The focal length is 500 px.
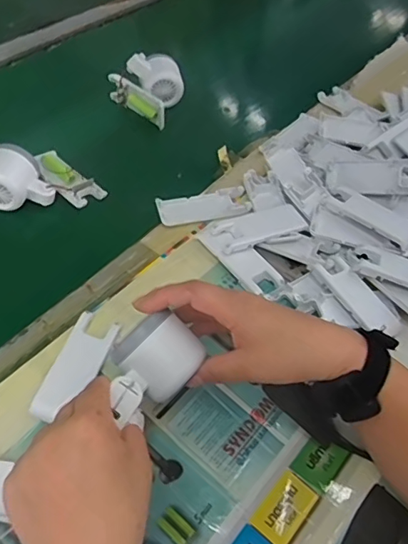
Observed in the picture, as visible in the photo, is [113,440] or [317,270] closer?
[113,440]

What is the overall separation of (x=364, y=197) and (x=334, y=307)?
140 millimetres

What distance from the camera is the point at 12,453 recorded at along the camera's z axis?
0.405 metres

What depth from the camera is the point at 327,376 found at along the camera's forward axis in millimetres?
360

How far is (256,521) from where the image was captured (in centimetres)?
38.9

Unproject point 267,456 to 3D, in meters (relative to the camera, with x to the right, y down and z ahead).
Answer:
(0.053, 0.152, 0.420)

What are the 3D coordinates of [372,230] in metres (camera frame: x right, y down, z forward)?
(0.179, -0.044, 0.532)

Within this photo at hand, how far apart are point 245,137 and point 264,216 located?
1953mm

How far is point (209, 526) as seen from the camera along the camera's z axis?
0.386m

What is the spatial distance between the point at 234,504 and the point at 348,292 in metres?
0.226

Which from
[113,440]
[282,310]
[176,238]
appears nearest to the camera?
[113,440]

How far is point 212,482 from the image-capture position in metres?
0.405

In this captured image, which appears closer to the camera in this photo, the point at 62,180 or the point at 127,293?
the point at 127,293

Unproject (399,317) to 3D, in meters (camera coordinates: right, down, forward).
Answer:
(0.191, 0.044, 0.495)

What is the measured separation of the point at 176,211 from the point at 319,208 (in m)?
0.159

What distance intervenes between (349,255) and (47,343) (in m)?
0.318

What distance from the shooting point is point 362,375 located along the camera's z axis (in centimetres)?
35.9

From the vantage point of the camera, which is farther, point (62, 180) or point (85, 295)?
point (62, 180)

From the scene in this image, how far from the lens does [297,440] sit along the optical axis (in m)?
0.426

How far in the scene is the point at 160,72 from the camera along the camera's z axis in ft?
2.221

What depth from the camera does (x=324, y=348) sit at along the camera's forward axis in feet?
1.178

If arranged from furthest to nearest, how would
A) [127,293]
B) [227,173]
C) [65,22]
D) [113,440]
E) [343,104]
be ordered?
[65,22], [343,104], [227,173], [127,293], [113,440]

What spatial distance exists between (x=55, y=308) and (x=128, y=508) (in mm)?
252
